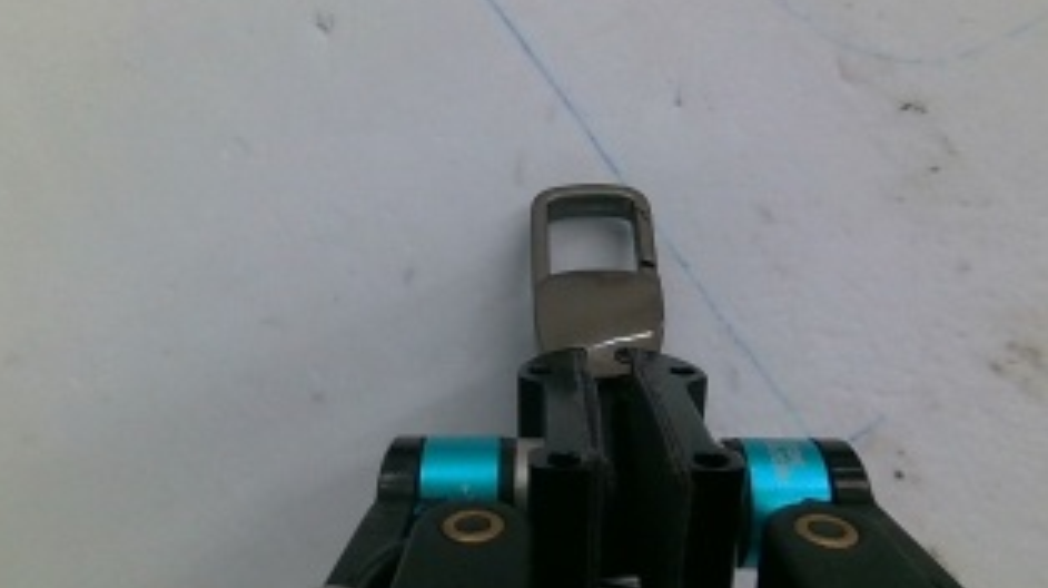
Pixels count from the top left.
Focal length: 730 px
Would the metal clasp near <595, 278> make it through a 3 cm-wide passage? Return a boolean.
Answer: True
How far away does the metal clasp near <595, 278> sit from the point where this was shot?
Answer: Approximately 10 cm
